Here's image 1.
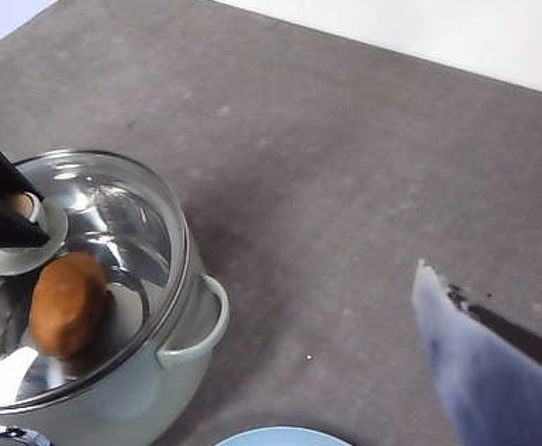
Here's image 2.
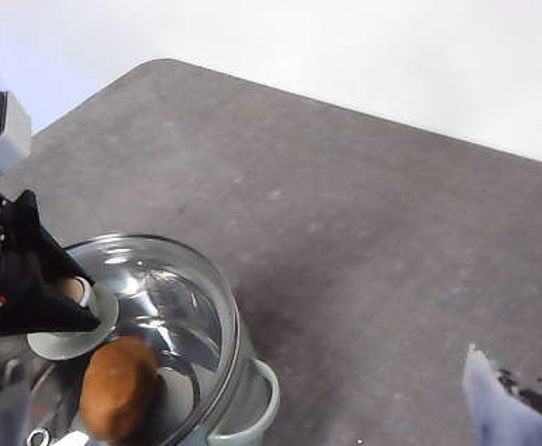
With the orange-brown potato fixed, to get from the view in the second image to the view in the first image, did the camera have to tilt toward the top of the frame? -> no
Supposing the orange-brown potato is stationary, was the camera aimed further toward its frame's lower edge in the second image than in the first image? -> no
